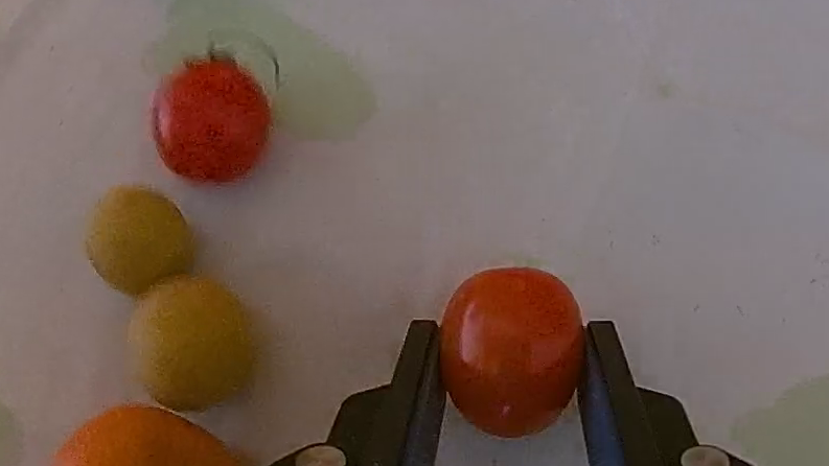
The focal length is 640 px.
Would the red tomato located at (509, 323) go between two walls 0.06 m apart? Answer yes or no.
Yes.
